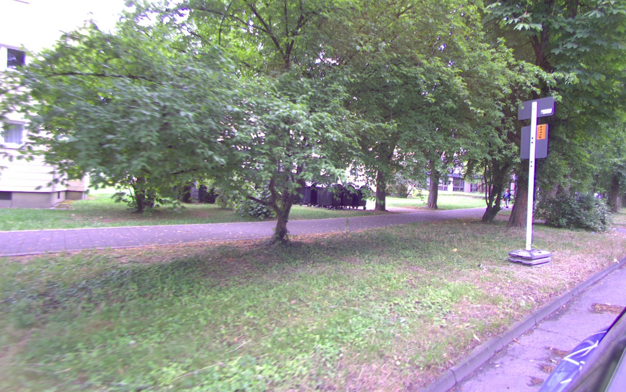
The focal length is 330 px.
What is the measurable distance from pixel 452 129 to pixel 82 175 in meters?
5.87

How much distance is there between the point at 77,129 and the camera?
3066 millimetres

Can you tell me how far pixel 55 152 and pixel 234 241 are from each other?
4.22 meters

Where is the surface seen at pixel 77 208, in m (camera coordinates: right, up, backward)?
(-9.23, -0.46, -12.88)

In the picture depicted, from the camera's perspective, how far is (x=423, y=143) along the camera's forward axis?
5.62m

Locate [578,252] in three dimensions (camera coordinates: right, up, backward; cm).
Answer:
(579, -118, -741)

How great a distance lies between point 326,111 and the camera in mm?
4135

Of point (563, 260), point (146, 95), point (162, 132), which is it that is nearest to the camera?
point (146, 95)

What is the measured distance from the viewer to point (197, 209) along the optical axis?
540 inches

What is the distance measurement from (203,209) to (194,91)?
38.6 feet

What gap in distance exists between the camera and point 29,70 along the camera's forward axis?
322 centimetres

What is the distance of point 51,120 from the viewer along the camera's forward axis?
3019 millimetres

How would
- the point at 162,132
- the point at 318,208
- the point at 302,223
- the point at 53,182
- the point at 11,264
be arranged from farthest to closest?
1. the point at 318,208
2. the point at 302,223
3. the point at 11,264
4. the point at 53,182
5. the point at 162,132

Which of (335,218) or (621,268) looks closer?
(621,268)

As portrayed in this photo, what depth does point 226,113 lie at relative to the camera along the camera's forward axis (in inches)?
145

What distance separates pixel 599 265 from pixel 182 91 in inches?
315

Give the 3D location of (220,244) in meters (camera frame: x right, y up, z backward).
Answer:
(-1.87, -0.93, -6.67)

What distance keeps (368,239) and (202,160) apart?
5.69m

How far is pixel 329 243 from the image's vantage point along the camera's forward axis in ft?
24.9

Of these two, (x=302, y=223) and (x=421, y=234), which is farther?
(x=302, y=223)

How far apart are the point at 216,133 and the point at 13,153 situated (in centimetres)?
216

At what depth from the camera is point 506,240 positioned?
8.69 m

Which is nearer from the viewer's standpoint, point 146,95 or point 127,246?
point 146,95
